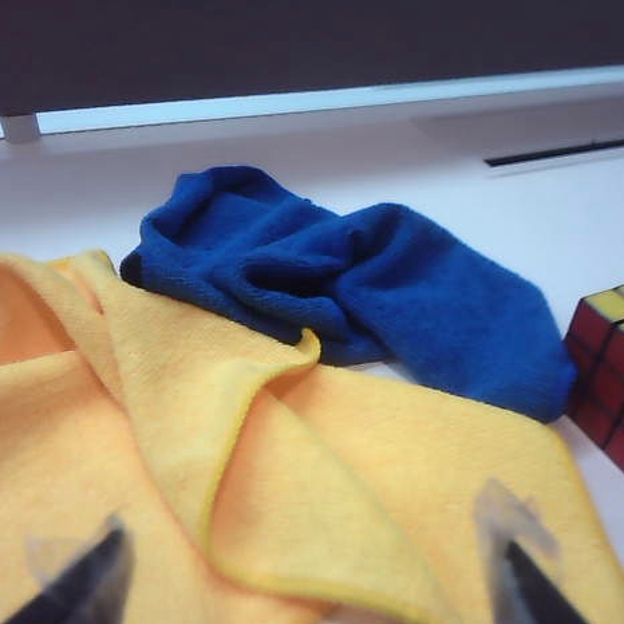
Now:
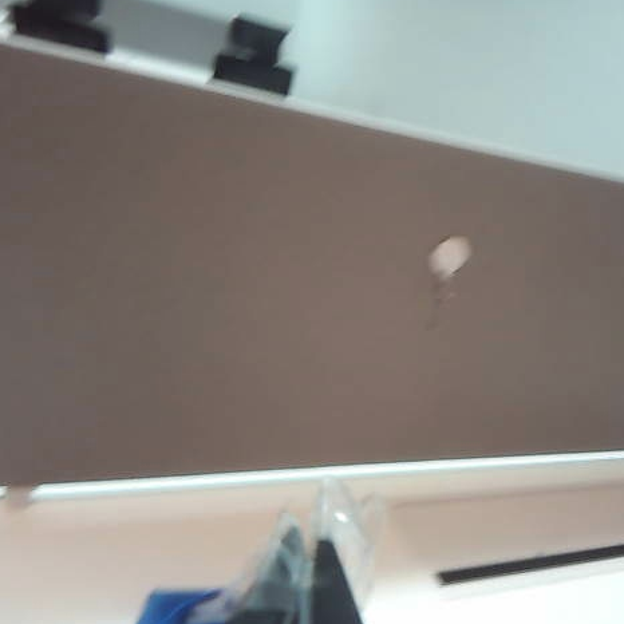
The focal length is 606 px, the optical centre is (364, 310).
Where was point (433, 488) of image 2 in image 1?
[467, 107]
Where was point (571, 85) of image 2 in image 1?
out of view
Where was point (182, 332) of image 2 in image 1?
out of view
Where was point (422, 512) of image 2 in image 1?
[459, 123]
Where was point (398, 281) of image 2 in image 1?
out of view
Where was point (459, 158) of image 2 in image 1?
out of view
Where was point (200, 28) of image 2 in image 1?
out of view
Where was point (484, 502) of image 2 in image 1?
[525, 113]
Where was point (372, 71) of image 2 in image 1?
out of view
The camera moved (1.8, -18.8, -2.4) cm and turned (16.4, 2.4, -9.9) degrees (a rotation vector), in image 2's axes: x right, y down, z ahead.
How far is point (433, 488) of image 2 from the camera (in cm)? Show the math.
Same point in image 1: (467, 107)
Lens distortion: small
With the camera's turn undone = (467, 107) rotated by (-16.4, -2.4, 9.9) degrees = (454, 305)
Disparity in y = 305 − 488 = -183 px
Pixels from centre = 305 − 310 = -5 px
Depth = (focal length × move down − pixels from centre × move ahead) / disparity = (606 × (-18.8) − (-5) × (-2.4)) / (-183) = (-11392.8 − 12) / (-183) = -11404.8 / (-183) = 62.3 cm
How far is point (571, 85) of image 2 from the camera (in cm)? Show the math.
Same point in image 1: out of view, so can't triangulate
Estimated depth ≈ 159.3 cm
